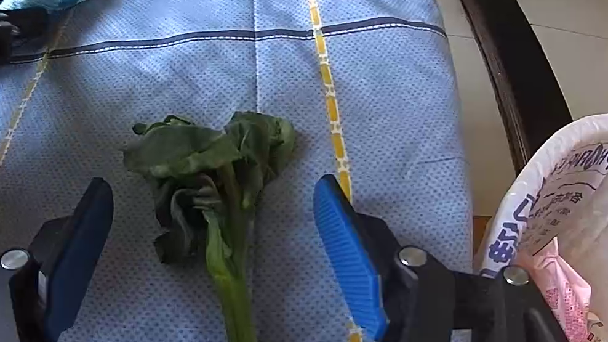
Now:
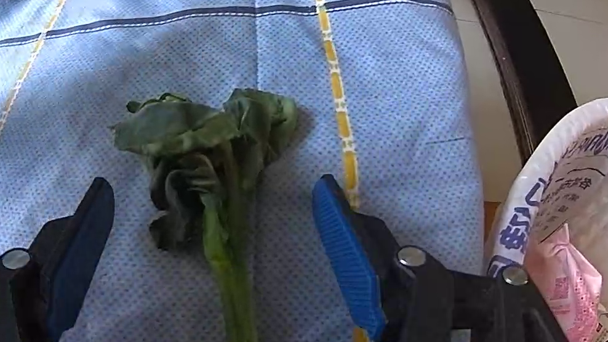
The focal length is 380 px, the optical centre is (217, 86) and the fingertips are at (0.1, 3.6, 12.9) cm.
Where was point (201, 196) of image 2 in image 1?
[204, 214]
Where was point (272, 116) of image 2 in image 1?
[271, 138]
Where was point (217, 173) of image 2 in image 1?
[219, 192]
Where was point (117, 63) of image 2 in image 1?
[121, 84]
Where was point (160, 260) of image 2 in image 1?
[164, 274]
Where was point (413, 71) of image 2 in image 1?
[406, 93]
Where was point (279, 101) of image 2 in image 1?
[278, 124]
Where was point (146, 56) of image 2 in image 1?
[149, 78]
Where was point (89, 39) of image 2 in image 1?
[93, 59]
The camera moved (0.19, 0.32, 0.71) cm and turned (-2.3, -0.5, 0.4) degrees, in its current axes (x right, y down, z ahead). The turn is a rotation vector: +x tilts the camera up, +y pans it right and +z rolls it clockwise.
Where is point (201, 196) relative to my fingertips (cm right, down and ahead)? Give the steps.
Match in image 1: (204, 214)
Lens distortion: small
With the camera's turn undone = (204, 214) rotated by (2.3, 0.5, -0.4) degrees = (208, 197)
Parallax in x = 208 - 201 = 7 px, too small to triangulate
Estimated depth ≈ 11.2 cm
Right of the camera = (x - centre x) * depth / focal length = (201 - 217) * 11.2 / 380 = -0.5 cm
Down from the camera = (y - centre y) * depth / focal length = (196 - 86) * 11.2 / 380 = 3.2 cm
Offset = (right, down, depth) - fingertips = (-0.5, 3.2, 11.2) - (0.1, 3.6, 12.9) = (-0.6, -0.4, -1.7) cm
Would the fingertips close on that exact spot? yes
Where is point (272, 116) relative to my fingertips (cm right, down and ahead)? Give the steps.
Match in image 1: (271, 138)
Lens distortion: small
With the camera's turn undone = (271, 138) rotated by (2.3, 0.5, -0.4) degrees = (274, 122)
Parallax in y = 122 - 116 = 6 px, too small to triangulate
Estimated depth ≈ 13.7 cm
Right of the camera = (x - centre x) * depth / focal length = (272 - 217) * 13.7 / 380 = 2.0 cm
Down from the camera = (y - centre y) * depth / focal length = (116 - 86) * 13.7 / 380 = 1.1 cm
Offset = (right, down, depth) - fingertips = (2.0, 1.1, 13.7) - (0.1, 3.6, 12.9) = (1.9, -2.5, 0.8) cm
Would the fingertips close on that exact spot? no
